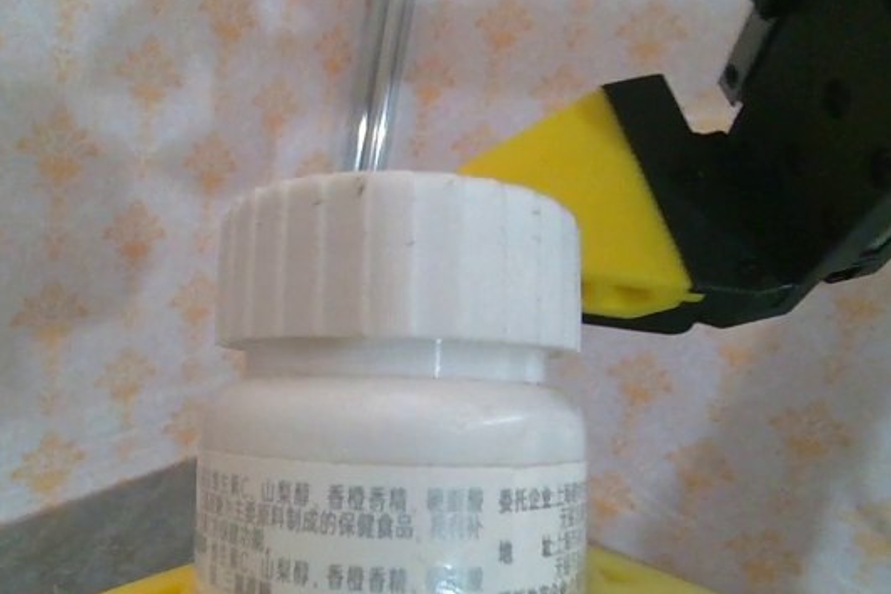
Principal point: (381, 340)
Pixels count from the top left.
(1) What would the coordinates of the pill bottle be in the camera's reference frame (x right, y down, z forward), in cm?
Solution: 0.1, 1.4, 5.7
